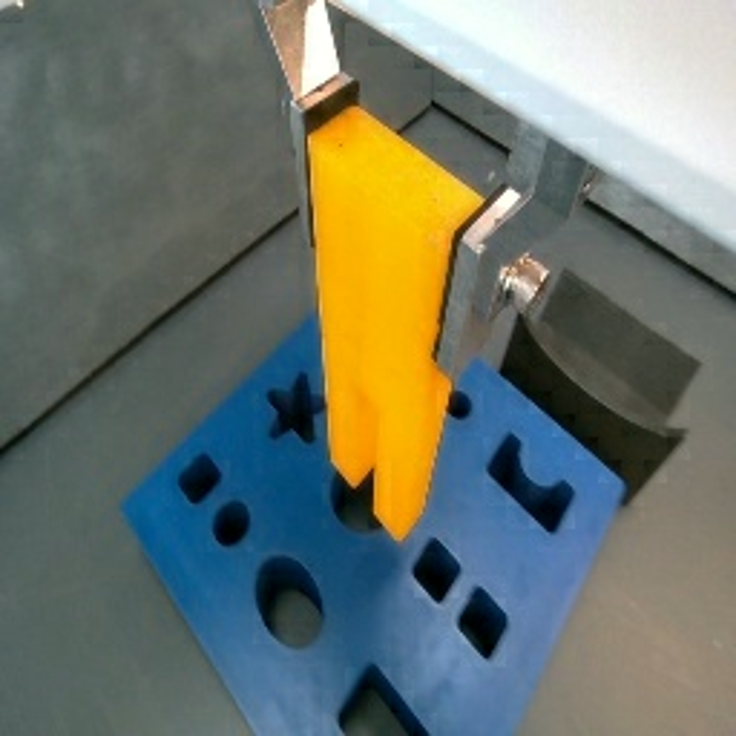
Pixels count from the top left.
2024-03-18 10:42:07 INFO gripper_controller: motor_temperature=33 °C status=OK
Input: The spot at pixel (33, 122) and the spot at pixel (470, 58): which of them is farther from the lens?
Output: the spot at pixel (33, 122)
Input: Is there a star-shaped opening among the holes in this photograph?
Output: Yes, one of the holes is shaped like a star.
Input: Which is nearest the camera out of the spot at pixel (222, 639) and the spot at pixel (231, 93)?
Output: the spot at pixel (222, 639)
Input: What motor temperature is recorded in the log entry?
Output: The recorded motor temperature is 33 °C.
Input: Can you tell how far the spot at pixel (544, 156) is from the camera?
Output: 0.095 m
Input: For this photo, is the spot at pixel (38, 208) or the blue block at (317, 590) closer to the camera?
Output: the blue block at (317, 590)
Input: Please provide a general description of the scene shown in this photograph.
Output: A metal gripper holds a long yellow-orange piece above a blue board containing variously shaped holes. The board rests on a grey surface bordered by grey walls, and a dark block with a curved face lies nearby. A smooth white surface occupies the upper right corner.
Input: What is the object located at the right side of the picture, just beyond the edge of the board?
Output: It is a dark block with a concave, curved face.
